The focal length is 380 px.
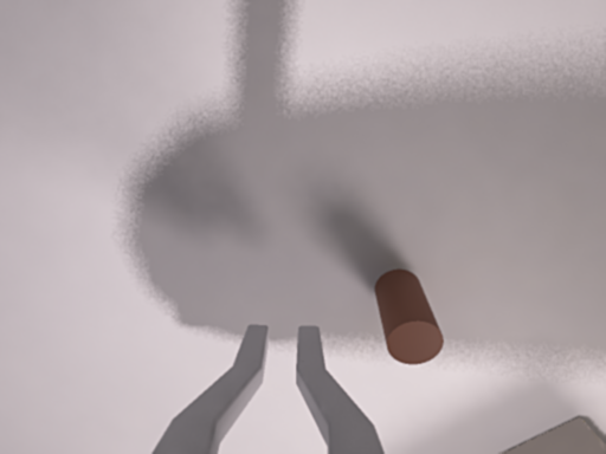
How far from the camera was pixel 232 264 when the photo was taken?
16.8 centimetres

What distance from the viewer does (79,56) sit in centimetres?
13.5

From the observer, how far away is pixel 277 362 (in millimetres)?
191

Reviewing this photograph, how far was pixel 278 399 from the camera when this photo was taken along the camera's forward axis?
202 mm

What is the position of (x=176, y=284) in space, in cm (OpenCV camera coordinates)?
(-5.7, 2.6, 17.4)

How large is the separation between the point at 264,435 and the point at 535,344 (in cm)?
14.9

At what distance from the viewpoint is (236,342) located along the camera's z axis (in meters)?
0.187

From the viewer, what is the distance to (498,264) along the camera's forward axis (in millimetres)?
163

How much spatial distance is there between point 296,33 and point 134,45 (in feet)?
0.185

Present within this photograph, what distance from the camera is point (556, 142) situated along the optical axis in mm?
140

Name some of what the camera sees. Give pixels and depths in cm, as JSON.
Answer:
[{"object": "cylinder", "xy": [407, 318], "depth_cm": 13.6}]

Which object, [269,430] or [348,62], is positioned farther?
[269,430]

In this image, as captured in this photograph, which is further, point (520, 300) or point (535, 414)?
point (535, 414)

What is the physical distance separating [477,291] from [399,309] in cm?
4.9

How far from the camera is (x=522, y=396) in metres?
0.194

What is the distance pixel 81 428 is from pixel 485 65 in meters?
0.270

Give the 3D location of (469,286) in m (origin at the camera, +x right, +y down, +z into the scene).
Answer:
(0.073, 0.026, 0.168)

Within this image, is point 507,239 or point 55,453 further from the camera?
point 55,453
